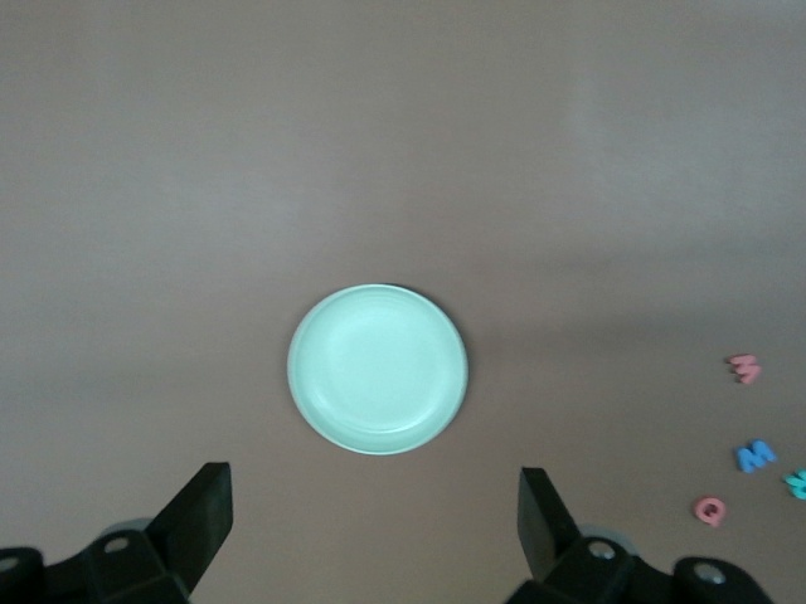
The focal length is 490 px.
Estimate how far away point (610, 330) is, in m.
0.57
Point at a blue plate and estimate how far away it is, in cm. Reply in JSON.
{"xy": [375, 355], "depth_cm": 56.9}
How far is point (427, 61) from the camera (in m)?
0.52
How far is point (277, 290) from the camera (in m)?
0.56
